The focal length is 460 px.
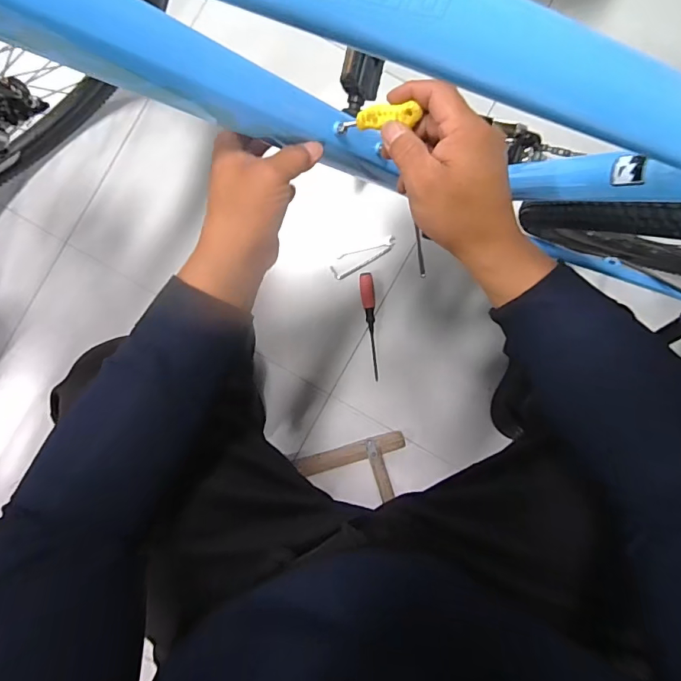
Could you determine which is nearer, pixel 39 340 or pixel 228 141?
pixel 228 141

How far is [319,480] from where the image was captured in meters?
0.945

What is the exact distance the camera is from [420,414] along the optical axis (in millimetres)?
898

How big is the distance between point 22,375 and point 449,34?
105.7 cm

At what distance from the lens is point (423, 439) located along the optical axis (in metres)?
0.902

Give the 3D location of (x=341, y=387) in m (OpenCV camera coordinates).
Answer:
(0.001, 0.084, 0.891)

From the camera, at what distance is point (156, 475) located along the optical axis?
0.351 m

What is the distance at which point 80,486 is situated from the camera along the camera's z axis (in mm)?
324

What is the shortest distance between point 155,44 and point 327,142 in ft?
0.531

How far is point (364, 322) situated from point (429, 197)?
565mm

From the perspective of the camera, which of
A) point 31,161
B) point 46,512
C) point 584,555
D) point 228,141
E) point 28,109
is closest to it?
point 46,512

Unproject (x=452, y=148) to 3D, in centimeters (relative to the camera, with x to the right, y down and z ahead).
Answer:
(7.8, -13.4, 30.8)

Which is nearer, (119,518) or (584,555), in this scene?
(119,518)

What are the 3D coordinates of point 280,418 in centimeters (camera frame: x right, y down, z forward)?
(-11.6, 14.4, 90.1)

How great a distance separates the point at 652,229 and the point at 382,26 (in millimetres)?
343

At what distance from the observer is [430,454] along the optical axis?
2.960 feet

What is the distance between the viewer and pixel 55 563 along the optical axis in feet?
0.966

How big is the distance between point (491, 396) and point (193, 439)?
63.6 cm

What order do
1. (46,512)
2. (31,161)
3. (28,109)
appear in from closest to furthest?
(46,512) < (28,109) < (31,161)

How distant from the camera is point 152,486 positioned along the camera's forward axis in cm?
34.6

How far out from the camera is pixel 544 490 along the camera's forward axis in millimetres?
462

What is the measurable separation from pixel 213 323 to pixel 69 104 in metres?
0.753

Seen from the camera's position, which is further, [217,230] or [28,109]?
[28,109]
